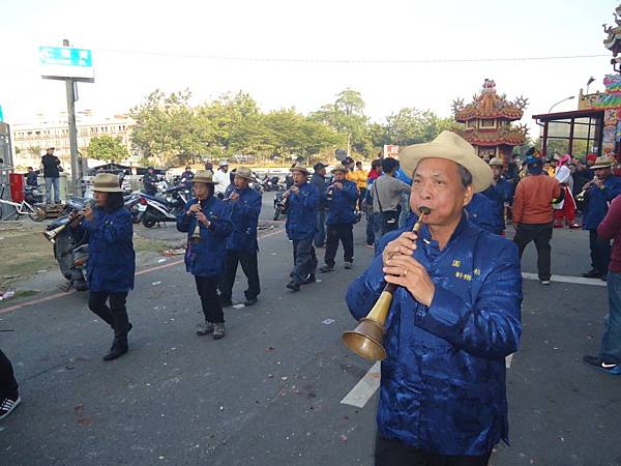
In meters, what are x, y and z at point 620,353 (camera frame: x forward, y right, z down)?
(4.09, 2.77, 1.08)

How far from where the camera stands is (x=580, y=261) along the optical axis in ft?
28.4

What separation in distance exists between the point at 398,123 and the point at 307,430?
79021 mm

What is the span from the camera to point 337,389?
3.85 m

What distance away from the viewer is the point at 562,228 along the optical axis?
12.7 meters

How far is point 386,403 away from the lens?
1.83 meters

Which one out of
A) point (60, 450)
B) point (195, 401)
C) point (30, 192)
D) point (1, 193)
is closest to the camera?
point (60, 450)

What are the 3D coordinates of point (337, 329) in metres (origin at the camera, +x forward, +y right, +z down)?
(5.25, 0.31, 1.11)

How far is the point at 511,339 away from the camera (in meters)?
1.54

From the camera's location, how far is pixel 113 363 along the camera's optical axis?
4.43 metres

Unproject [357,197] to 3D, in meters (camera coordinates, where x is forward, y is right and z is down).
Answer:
(8.27, 0.85, -0.64)

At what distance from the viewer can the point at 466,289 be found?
1666 millimetres

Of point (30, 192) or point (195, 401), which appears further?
point (30, 192)

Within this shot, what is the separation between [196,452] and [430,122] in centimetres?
8000

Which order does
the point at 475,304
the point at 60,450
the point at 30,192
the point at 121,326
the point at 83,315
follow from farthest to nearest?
the point at 30,192 > the point at 83,315 > the point at 121,326 > the point at 60,450 > the point at 475,304

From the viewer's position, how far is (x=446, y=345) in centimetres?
166

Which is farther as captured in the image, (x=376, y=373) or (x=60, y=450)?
(x=376, y=373)

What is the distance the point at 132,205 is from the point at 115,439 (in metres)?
10.4

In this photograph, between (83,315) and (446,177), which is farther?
(83,315)

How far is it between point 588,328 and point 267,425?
397cm

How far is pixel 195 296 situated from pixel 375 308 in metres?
5.36

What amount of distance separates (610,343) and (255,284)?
13.4 ft

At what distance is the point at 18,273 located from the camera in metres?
7.80
